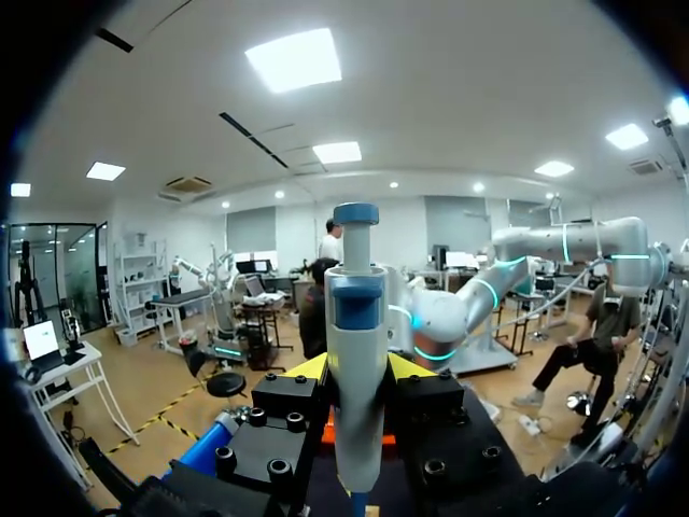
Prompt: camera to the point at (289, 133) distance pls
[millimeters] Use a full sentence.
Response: From the viewpoint of this photo, the point at (289, 133) is 2191 millimeters away.

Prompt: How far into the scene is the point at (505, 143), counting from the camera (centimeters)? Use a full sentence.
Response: The distance between the lens and the point at (505, 143) is 223.1 centimeters.

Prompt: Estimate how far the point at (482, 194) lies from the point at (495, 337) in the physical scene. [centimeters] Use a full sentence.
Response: A straight line from the point at (495, 337) to the point at (482, 194) would be 368.7 centimeters long.

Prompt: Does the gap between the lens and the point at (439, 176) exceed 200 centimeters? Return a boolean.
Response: True

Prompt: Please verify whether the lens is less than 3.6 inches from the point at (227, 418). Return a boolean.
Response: False

